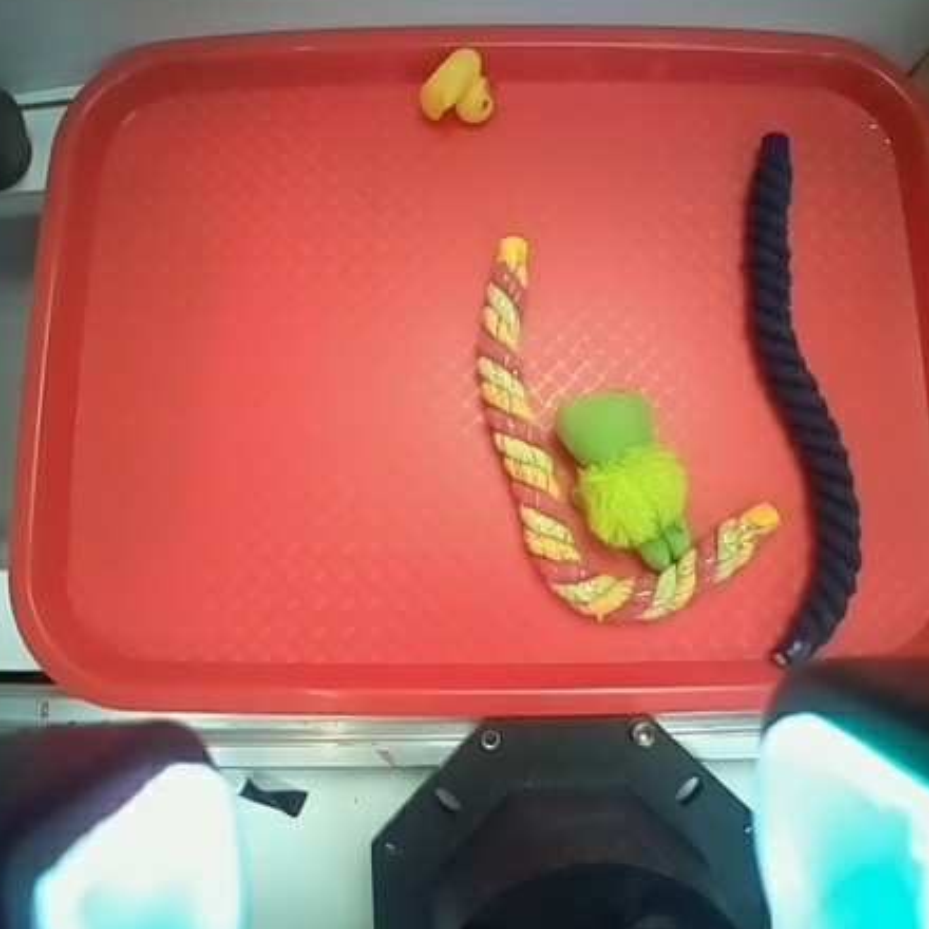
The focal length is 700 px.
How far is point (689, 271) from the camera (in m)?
0.306
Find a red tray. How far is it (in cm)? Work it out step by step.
Pixel: (100, 347)
Endpoints: (505, 28), (505, 714)
Apparent size = 714 - 28 = 686 px
Physical size ≈ 30.0 cm
Depth = focal length · physical size / apparent size = 700 · 30.0 / 686 = 30.6 cm
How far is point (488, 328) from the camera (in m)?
0.297
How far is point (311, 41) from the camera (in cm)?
30.9
